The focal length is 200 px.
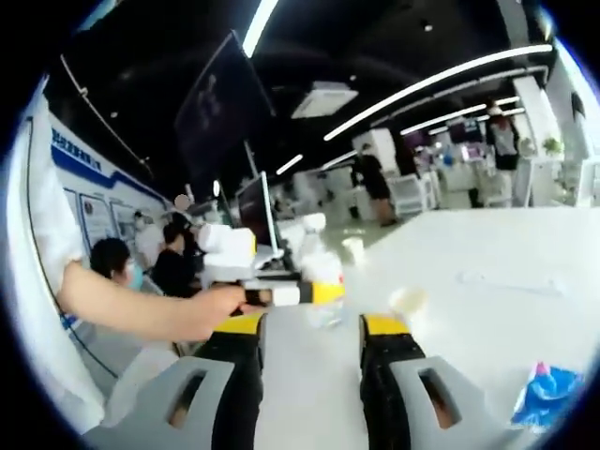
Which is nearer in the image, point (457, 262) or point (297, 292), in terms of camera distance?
point (297, 292)

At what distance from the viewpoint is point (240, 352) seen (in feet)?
0.216

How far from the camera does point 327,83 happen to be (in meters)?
2.471

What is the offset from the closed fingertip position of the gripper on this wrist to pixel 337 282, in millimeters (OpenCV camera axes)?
(25, 17, 129)

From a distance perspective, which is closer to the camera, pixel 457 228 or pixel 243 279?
pixel 243 279

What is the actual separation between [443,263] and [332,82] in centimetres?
316.2

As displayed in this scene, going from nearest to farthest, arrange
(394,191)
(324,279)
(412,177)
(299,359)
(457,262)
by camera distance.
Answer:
(324,279), (299,359), (457,262), (412,177), (394,191)

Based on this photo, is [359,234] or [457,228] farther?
[359,234]

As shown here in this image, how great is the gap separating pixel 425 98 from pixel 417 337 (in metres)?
5.183

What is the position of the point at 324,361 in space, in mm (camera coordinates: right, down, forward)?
(28, 245, 306)

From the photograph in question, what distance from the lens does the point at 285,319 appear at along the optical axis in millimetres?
488

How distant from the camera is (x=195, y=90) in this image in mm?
523

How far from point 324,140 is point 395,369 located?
4908 mm

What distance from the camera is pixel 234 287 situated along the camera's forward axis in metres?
0.220

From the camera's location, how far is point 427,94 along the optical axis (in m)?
3.280

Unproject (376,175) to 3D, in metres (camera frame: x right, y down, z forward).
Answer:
(1.159, -0.914, 3.220)

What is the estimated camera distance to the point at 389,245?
0.754 m

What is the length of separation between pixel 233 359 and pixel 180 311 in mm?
194

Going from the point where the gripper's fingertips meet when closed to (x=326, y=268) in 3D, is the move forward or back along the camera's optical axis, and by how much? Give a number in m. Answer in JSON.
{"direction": "forward", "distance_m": 0.131}

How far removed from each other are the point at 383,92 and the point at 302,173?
2.698 meters

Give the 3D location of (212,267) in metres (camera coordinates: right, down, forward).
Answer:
(-0.119, 0.048, 0.220)

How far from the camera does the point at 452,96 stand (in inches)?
121.15

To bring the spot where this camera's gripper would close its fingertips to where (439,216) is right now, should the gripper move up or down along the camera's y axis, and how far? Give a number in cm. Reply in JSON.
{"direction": "up", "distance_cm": 11.9}

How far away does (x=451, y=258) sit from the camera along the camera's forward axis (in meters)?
0.468

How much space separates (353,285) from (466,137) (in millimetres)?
3299

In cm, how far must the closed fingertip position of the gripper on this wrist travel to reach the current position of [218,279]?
15.5

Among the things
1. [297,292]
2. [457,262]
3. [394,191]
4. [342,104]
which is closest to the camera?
[297,292]
